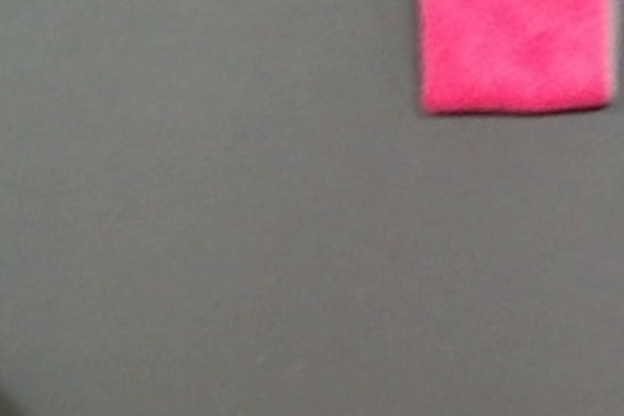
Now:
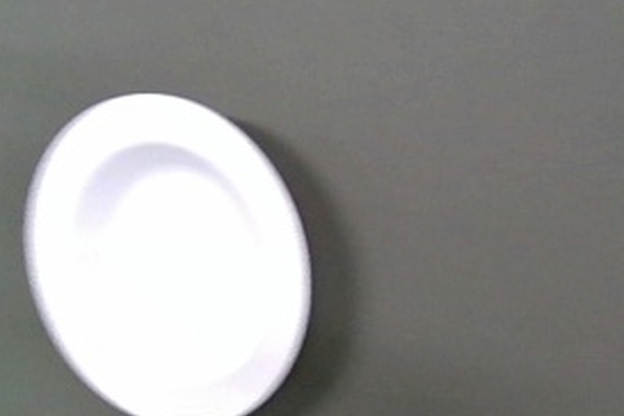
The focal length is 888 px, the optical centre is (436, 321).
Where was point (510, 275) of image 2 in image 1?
out of view
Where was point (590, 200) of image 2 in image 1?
[233, 384]
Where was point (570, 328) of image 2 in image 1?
out of view
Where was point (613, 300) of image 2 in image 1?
out of view
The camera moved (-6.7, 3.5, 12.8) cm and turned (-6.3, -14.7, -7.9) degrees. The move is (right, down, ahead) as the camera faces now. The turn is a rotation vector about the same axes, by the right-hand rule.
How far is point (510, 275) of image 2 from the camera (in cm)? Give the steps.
Same point in image 1: out of view, so can't triangulate
Depth ≈ 52.4 cm
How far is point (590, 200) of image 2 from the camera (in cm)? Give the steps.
Same point in image 1: (233, 384)
Lens distortion: small
Corrected for the turn = (233, 384) rotated by (6.3, 14.7, 7.9) degrees = (464, 273)
Disparity in x = 464 − 590 = -126 px
Pixels from centre = 464 − 436 = 28 px
Depth = (focal length × move right − pixels from centre × move ahead) ÷ disparity = (888 × (-6.7) − 28 × 12.8) ÷ (-126) = (-5949.6 − 358.4) ÷ (-126) = -6308 ÷ (-126) = 50.1 cm
